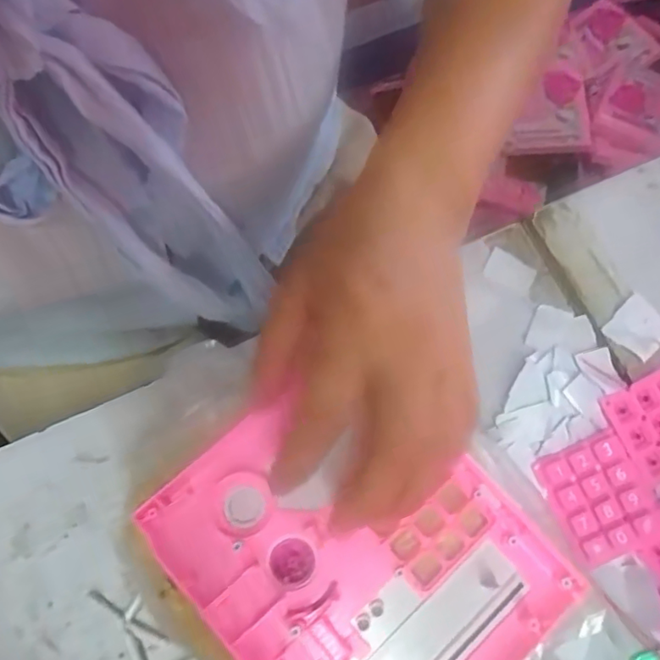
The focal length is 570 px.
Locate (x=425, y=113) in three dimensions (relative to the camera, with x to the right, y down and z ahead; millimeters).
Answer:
(45, -98, 261)

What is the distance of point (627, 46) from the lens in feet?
2.95

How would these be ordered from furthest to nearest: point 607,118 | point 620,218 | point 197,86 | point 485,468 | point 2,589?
1. point 607,118
2. point 620,218
3. point 2,589
4. point 485,468
5. point 197,86

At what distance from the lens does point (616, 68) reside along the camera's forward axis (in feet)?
2.89

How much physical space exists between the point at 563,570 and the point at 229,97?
0.25 meters

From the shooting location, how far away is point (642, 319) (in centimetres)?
30.8

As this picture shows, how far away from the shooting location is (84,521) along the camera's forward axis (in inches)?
11.86

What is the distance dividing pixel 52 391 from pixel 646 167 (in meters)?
0.41

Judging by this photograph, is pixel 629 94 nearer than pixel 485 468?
No

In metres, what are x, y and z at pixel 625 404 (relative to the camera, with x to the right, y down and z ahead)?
(0.157, 0.040, 0.285)

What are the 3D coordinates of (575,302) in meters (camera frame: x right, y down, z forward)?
(0.145, -0.016, 0.321)

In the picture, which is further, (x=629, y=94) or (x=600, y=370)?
(x=629, y=94)

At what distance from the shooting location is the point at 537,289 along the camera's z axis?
331 mm

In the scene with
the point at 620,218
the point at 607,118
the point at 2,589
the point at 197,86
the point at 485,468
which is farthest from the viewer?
the point at 607,118

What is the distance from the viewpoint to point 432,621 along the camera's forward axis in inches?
9.80

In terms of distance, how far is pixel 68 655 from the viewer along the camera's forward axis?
27.8cm

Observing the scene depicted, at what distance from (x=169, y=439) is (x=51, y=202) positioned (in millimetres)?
117

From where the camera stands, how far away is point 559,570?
0.794ft

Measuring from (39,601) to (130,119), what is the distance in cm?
23.4

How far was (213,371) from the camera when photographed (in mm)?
289

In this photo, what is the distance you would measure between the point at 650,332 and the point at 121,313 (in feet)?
0.96

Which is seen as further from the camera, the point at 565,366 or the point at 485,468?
the point at 565,366

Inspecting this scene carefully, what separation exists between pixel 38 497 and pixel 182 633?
11.2 centimetres
